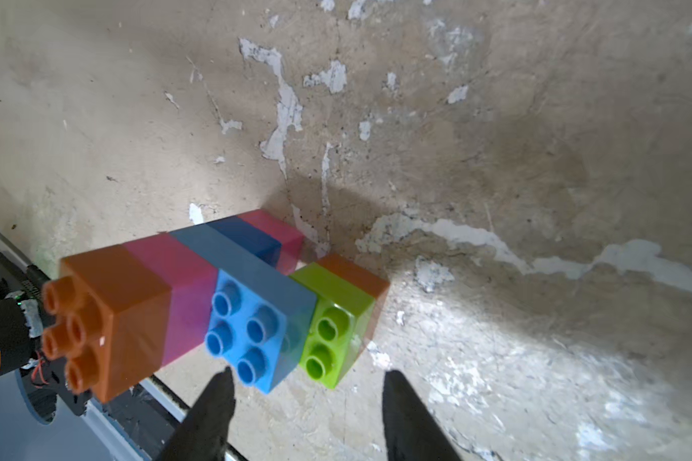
(1) Relative move from jaws to the long column @ (163, 295)?
a: 45 mm left; 13 mm up; 21 mm forward b: 45 mm right; 13 mm up; 21 mm forward
Solution: a
